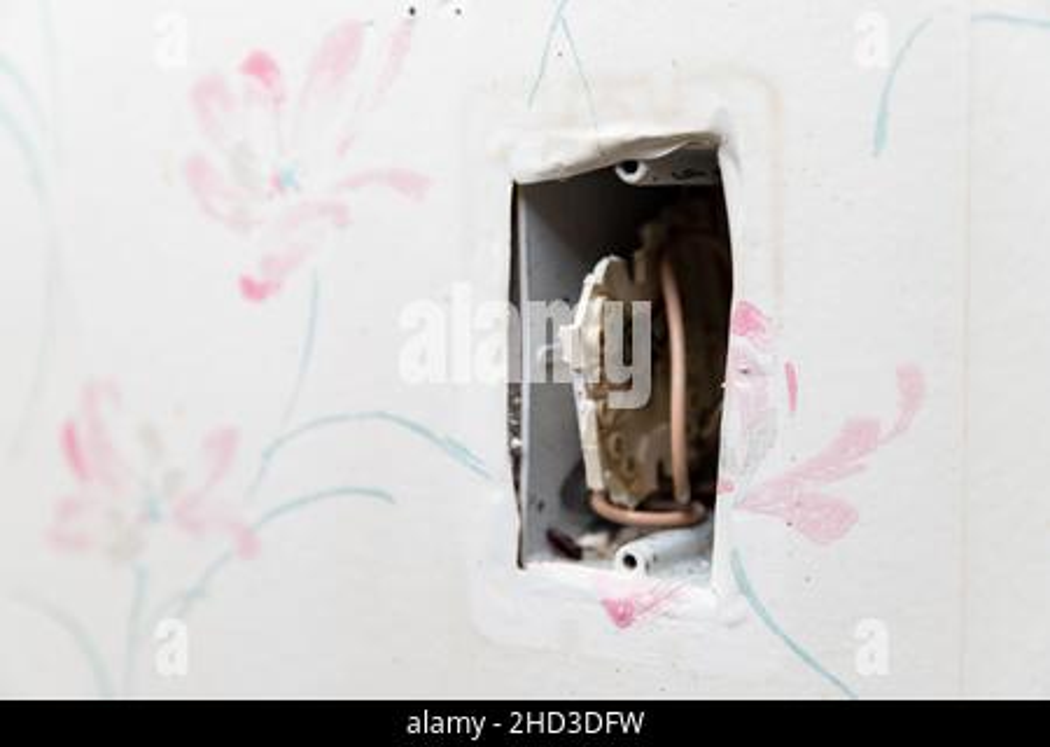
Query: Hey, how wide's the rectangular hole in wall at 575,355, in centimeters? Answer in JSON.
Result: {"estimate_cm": 4.6}
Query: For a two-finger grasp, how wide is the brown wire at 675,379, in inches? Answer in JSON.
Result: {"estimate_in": 0.1}
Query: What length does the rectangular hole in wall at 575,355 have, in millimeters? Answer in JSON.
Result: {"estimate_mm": 90}
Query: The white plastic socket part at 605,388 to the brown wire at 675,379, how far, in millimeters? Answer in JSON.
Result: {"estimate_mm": 15}
